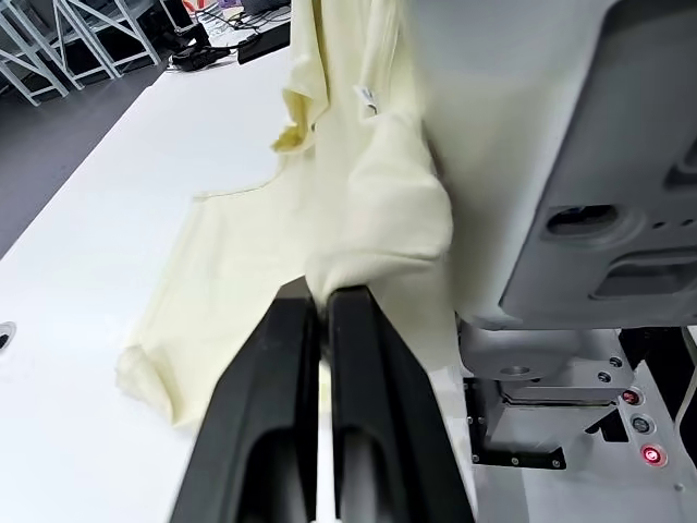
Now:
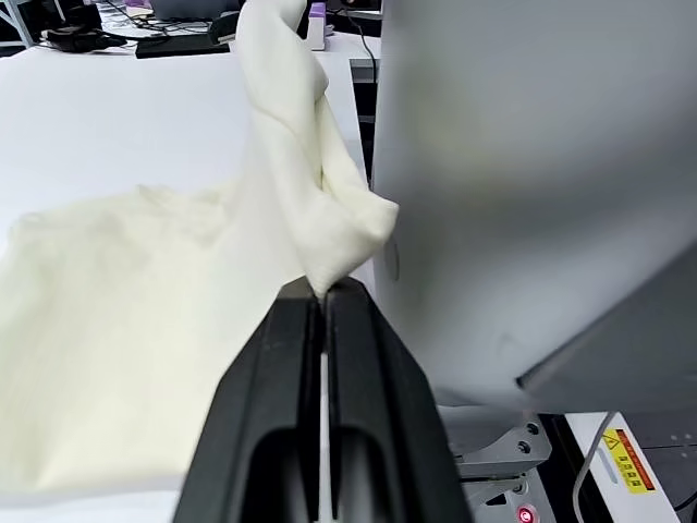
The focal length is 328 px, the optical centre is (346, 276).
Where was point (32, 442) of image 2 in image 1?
hidden
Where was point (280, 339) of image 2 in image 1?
on the gripper
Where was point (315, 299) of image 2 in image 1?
on the gripper
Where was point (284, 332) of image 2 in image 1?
on the gripper
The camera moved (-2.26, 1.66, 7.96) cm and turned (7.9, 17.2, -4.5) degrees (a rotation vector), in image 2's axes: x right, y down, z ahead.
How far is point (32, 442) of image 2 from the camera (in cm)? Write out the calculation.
In image 1: hidden, so can't triangulate
Depth ≈ 16.0 cm
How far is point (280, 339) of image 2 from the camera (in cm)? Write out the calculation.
In image 1: it moves with the camera, so can't triangulate
Depth ≈ 6.6 cm
